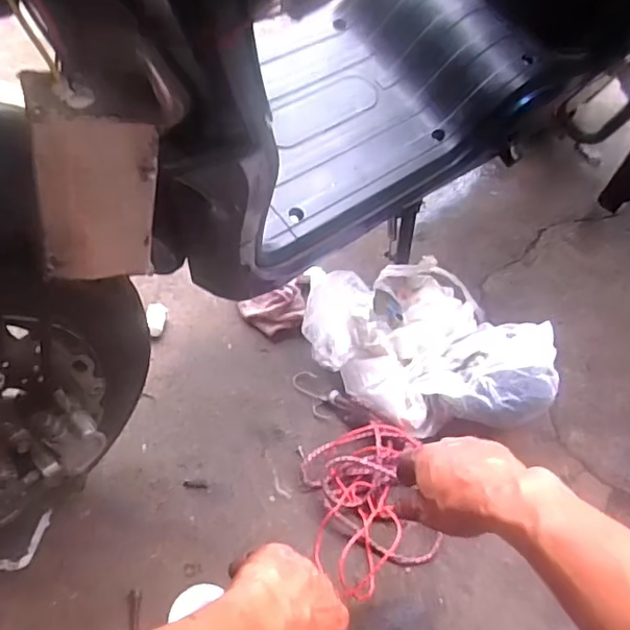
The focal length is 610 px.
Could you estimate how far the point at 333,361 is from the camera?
739 mm

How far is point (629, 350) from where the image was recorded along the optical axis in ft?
2.743

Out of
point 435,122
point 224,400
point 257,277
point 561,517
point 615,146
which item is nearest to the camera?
point 561,517

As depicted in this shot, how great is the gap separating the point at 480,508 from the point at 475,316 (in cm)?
44.5

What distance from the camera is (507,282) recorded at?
3.041ft

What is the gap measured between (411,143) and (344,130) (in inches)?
3.02

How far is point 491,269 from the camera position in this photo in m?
0.932

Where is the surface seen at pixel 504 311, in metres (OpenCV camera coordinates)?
(0.280, -0.005, 0.897)

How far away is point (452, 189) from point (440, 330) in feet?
1.292

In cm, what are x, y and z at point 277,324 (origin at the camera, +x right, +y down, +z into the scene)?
(-5.0, 1.3, 82.7)

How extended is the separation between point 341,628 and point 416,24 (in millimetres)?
616

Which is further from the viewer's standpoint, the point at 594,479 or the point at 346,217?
the point at 594,479

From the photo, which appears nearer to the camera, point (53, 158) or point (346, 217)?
point (53, 158)

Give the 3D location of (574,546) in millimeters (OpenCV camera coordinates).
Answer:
(143, 128, 336)

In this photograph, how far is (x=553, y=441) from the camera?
745mm

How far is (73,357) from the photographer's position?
1.603ft

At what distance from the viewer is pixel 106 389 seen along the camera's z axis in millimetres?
552

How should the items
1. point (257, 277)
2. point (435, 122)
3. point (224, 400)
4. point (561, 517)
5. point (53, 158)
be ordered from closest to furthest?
point (53, 158) < point (561, 517) < point (257, 277) < point (435, 122) < point (224, 400)

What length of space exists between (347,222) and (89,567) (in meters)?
0.432

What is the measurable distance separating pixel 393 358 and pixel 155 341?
319 mm

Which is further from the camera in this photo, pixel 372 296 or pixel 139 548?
pixel 372 296

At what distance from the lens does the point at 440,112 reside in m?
0.684

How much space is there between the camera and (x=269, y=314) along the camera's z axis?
0.830 m
